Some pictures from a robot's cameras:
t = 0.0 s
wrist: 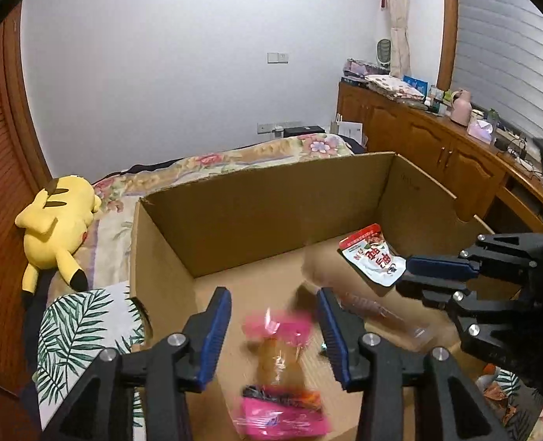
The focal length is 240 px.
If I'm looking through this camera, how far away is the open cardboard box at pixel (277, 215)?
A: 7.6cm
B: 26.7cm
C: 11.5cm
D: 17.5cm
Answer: B
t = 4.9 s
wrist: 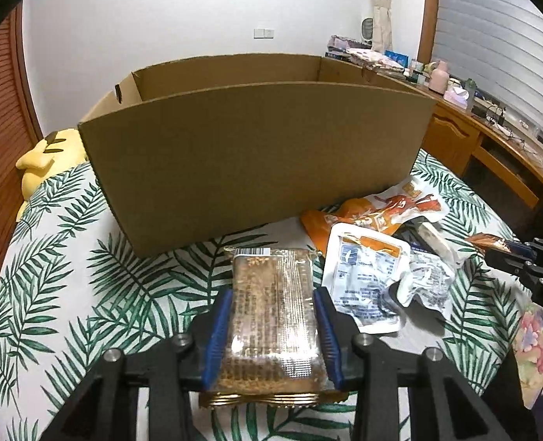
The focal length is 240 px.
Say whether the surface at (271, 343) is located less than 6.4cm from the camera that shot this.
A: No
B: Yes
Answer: A
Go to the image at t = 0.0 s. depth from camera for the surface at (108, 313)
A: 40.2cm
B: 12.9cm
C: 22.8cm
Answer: C
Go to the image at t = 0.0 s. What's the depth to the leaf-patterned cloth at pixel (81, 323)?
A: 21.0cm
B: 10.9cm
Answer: A
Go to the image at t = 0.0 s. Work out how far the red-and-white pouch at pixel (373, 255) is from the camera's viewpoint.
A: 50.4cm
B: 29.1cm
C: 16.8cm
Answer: B
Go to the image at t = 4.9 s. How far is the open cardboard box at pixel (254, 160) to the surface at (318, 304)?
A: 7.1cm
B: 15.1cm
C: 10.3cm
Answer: C
